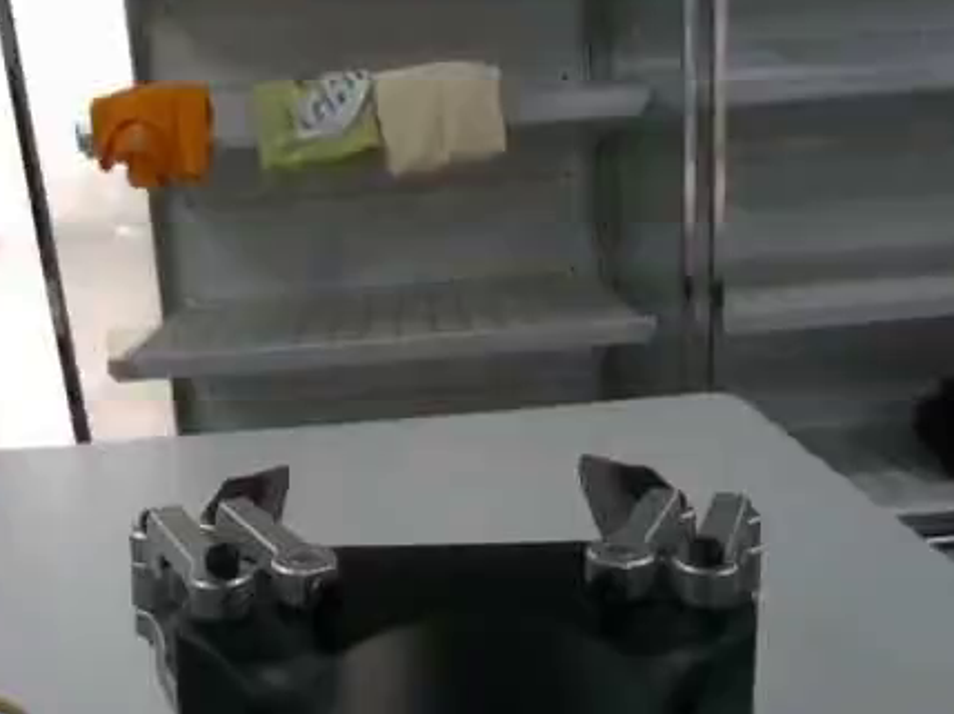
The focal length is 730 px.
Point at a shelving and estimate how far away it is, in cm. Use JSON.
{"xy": [370, 301], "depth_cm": 142.9}
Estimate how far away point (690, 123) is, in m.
1.02
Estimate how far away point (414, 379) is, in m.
1.55
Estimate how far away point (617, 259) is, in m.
1.42
